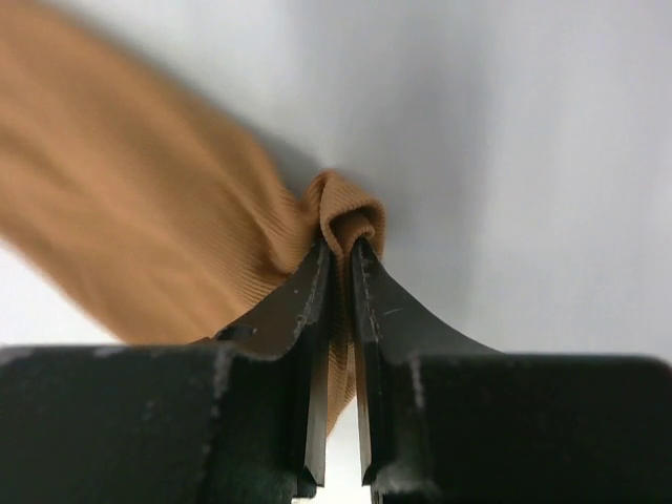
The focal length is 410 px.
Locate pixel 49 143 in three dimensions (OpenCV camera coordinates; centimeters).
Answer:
(-12.2, -4.7, 17.0)

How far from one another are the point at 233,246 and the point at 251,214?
0.015 metres

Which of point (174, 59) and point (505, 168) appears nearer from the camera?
point (505, 168)

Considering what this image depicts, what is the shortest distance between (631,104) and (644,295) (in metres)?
0.058

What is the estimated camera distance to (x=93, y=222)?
184mm

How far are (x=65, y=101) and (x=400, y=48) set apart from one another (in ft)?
0.432

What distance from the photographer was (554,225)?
12.9 cm

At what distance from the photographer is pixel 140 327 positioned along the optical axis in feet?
0.644

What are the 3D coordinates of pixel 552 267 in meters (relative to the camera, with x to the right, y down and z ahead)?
(0.070, 0.004, 0.134)

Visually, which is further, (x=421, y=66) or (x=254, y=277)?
(x=254, y=277)

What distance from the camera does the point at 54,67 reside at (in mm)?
158

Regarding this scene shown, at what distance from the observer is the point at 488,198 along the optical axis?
5.27 inches

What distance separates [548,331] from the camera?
14.2 cm

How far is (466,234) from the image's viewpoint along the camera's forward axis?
0.141 meters

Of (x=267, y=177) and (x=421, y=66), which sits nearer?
(x=421, y=66)

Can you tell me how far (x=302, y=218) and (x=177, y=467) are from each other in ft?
0.417

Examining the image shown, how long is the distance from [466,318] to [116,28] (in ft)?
0.586

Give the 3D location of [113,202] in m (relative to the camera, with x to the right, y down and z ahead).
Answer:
(-0.097, -0.022, 0.174)

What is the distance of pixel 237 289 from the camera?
0.168 m

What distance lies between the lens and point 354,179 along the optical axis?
5.83 inches

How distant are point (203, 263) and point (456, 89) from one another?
0.116m
